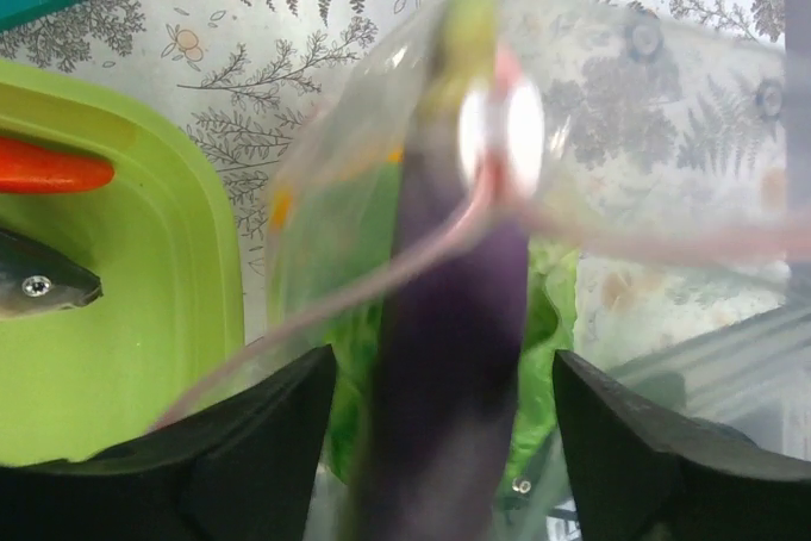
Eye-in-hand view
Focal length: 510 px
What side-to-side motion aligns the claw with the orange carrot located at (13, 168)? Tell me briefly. Just about 7.7 in to the left.
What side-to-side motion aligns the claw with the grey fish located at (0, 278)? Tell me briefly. Just about 7.6 in to the left.
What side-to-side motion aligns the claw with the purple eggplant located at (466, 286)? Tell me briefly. Just about 0.3 in to the right.
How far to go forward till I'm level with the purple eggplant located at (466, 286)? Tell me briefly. 0.2 in along the approach axis.
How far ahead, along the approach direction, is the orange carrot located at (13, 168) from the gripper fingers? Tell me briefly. About 4.3 in, forward only.
